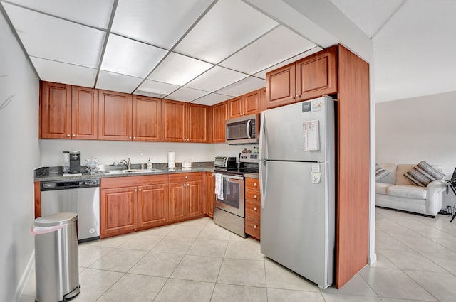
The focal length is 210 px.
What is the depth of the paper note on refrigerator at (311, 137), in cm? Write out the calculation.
Edges: (310, 120), (312, 150)
Actual size ≈ 28.2 cm
Size in pixels = sqrt((312 - 310)^2 + (150 - 120)^2) = 30 px
Distance from the camera = focal length * actual size / size in pixels = 210 * 28.2 / 30 = 197.4 cm
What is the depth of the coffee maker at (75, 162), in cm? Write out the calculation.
Edges: (74, 150), (74, 174)
Actual size ≈ 35.2 cm
Size in pixels = 174 - 150 = 24 px
Distance from the camera = focal length * actual size / size in pixels = 210 * 35.2 / 24 = 308.0 cm
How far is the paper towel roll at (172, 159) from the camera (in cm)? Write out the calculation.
Edges: (171, 151), (171, 169)
Actual size ≈ 36.4 cm
Size in pixels = 169 - 151 = 18 px
Distance from the camera = focal length * actual size / size in pixels = 210 * 36.4 / 18 = 424.7 cm
